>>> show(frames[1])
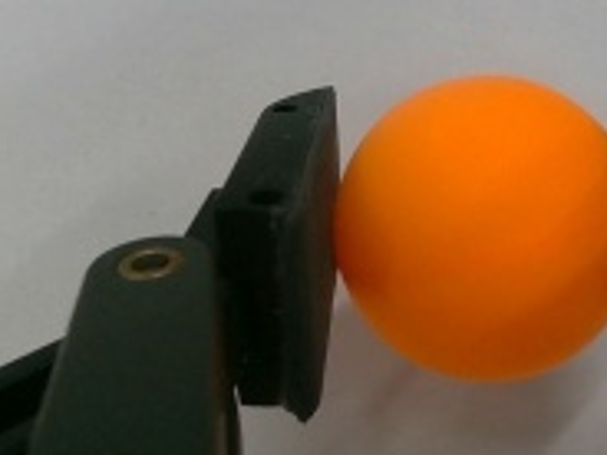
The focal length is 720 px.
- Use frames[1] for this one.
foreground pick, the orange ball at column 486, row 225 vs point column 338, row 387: The orange ball at column 486, row 225
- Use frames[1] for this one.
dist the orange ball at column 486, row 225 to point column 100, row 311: 4.2 centimetres
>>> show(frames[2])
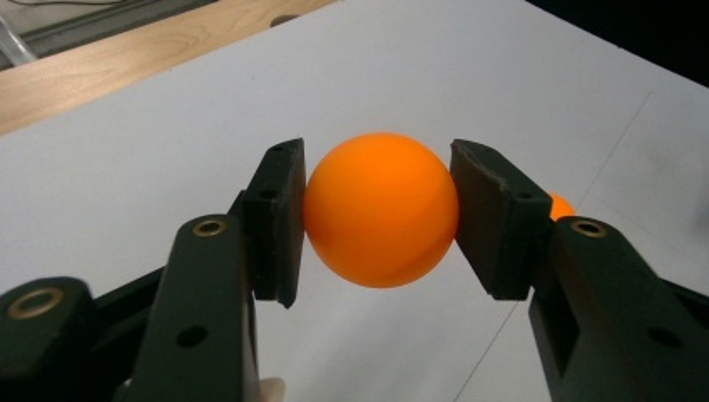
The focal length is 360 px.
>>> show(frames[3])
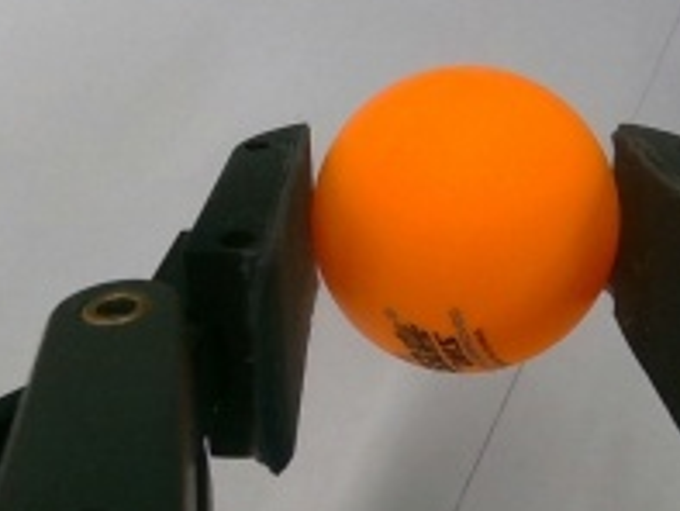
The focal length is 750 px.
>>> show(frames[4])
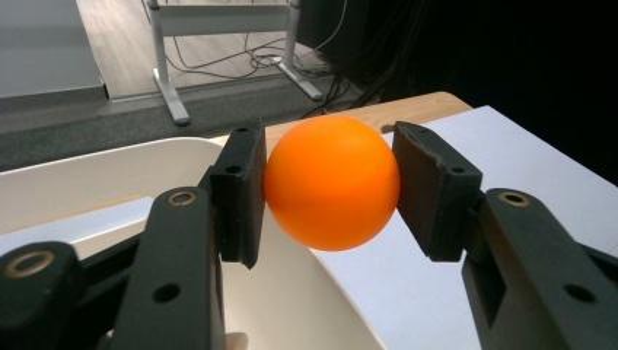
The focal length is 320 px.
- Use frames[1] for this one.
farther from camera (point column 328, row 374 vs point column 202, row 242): Point column 328, row 374
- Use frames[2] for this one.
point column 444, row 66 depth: 34.2 centimetres
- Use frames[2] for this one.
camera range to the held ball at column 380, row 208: 8.6 centimetres
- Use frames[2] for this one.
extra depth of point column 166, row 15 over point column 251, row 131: 127.6 centimetres
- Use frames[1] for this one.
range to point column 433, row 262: 8.3 centimetres
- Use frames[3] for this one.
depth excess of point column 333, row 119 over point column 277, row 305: 13.2 centimetres
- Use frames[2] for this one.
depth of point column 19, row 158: 22.2 centimetres
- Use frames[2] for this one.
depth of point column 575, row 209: 25.8 centimetres
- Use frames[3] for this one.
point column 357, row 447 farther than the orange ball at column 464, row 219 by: 9.0 centimetres
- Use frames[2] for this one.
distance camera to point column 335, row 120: 27.7 centimetres
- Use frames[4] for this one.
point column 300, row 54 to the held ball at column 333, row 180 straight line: 246.2 centimetres
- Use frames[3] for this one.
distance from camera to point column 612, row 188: 8.6 centimetres
